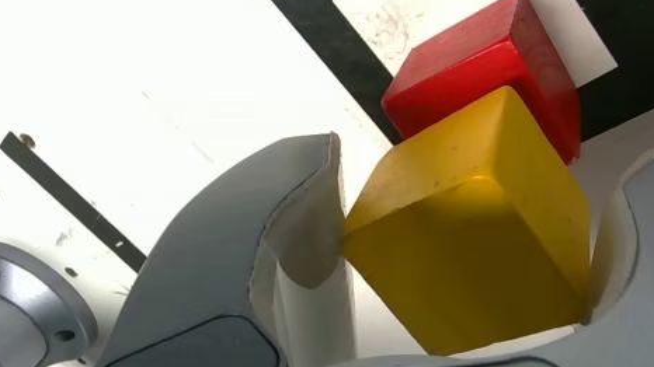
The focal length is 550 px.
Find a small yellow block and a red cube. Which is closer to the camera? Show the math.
Small yellow block: at (466, 231), depth: about 10.5 cm
Red cube: at (501, 46), depth: about 13.4 cm
Comparison: 10.5 < 13.4
Closer to the camera: small yellow block
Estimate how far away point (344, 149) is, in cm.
21.8
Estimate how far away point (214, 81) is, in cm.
22.0
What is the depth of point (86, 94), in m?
0.248
